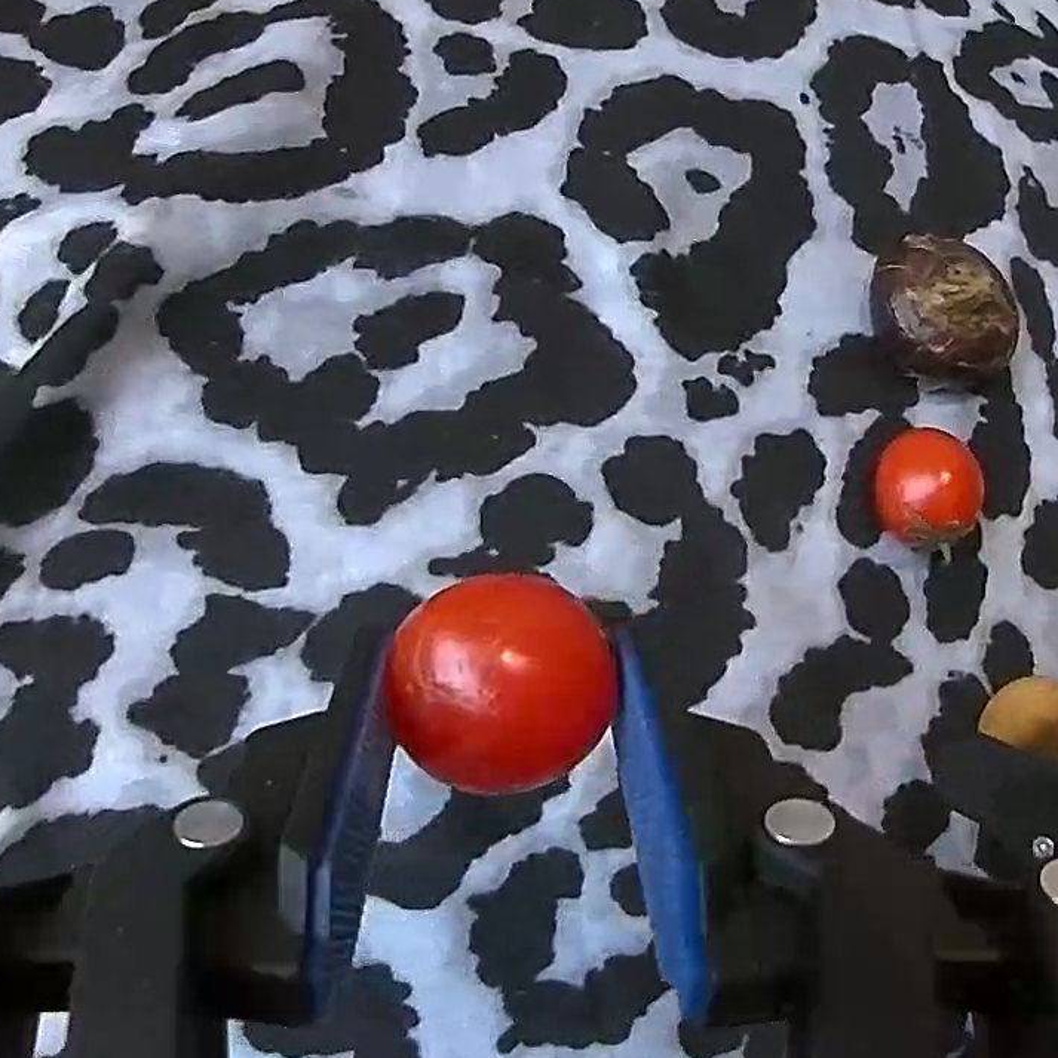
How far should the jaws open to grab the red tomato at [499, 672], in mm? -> I'd say 29 mm.
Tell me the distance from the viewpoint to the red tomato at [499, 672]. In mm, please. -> 105 mm from the camera.
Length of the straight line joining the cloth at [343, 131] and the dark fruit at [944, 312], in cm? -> roughly 15.4 cm
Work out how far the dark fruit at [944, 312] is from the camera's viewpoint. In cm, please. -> Maybe 20.6 cm.
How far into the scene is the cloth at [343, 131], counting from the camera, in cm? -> It's 21.2 cm away.
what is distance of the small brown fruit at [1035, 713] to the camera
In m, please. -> 0.176 m, roughly.
